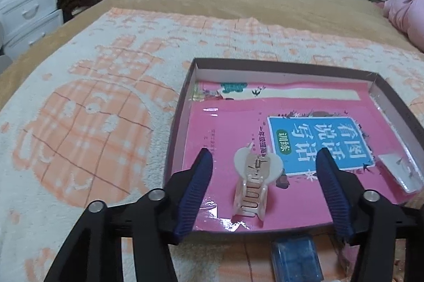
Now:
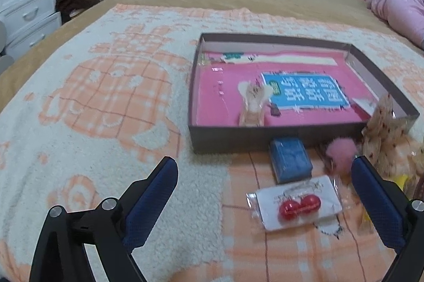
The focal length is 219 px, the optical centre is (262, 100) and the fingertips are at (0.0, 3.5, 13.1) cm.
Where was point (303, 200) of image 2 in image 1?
out of view
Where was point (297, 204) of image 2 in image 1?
out of view
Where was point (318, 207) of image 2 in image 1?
out of view
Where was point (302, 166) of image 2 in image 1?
[310, 277]
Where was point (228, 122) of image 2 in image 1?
[218, 202]
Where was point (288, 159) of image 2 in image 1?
[293, 270]
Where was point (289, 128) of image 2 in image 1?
[296, 230]
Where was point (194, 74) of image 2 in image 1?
[178, 119]
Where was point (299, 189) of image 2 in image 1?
out of view
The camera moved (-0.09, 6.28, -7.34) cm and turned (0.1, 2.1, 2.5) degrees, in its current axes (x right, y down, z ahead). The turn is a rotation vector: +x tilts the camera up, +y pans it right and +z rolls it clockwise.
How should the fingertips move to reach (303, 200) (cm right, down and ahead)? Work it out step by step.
Match in image 1: out of view, so can't triangulate
Estimated depth ≈ 15.9 cm
Right of the camera ≈ 3.2 cm
Down from the camera ≈ 8.0 cm
Offset = (right, down, depth) - fingertips = (3.2, 8.0, 15.9) - (0.0, 3.5, 13.1) = (3.2, 4.5, 2.8) cm
Between the fingers? no
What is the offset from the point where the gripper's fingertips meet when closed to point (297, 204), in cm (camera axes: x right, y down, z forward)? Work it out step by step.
Match in image 1: out of view, so can't triangulate
Estimated depth ≈ 15.5 cm
Right of the camera ≈ 2.7 cm
Down from the camera ≈ 8.1 cm
Offset = (right, down, depth) - fingertips = (2.7, 8.1, 15.5) - (0.0, 3.5, 13.1) = (2.7, 4.6, 2.4) cm
Between the fingers? no
